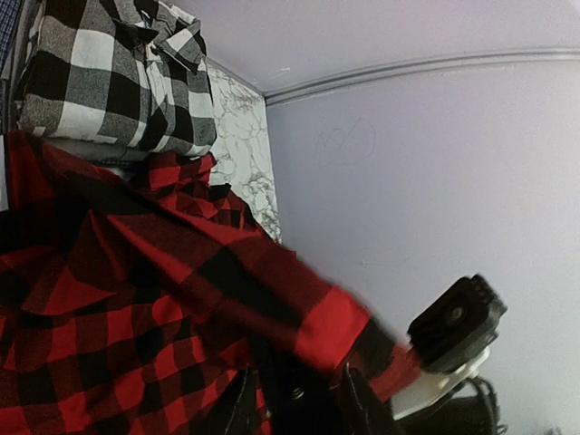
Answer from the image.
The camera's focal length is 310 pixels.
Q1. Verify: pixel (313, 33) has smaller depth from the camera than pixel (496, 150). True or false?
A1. true

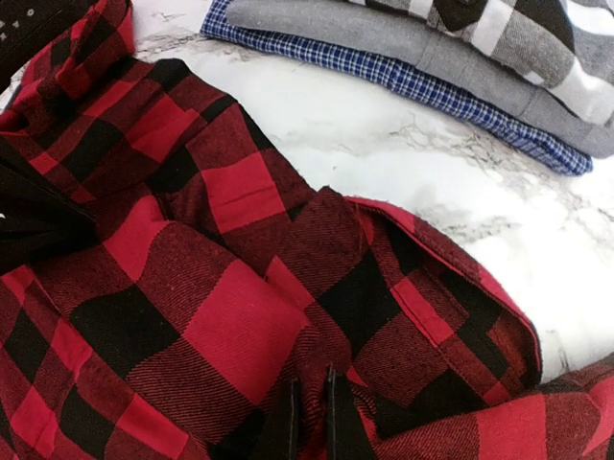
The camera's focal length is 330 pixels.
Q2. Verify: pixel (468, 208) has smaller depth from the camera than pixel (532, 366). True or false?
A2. false

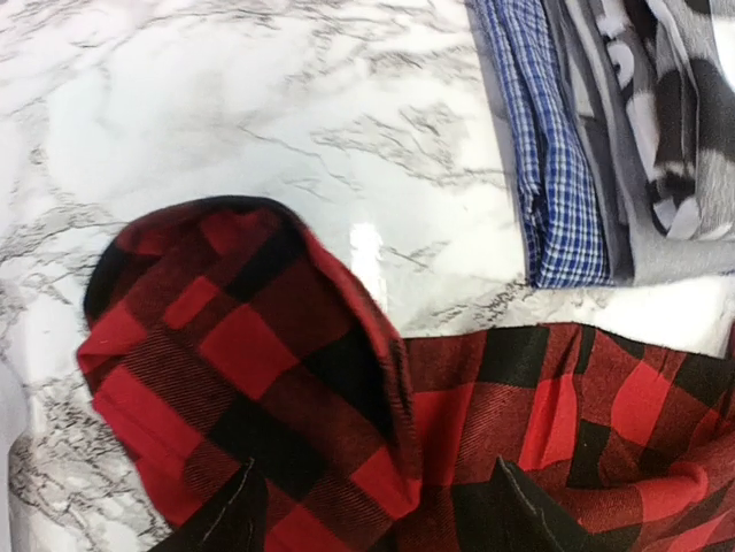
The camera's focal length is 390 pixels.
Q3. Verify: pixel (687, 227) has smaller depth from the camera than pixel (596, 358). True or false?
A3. true

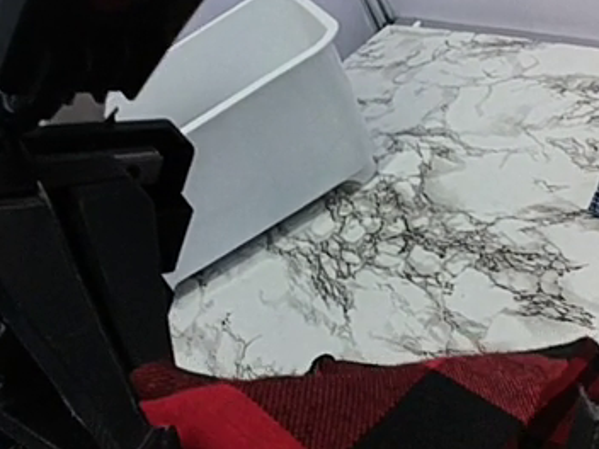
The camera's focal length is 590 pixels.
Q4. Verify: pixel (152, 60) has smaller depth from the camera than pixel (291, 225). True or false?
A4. true

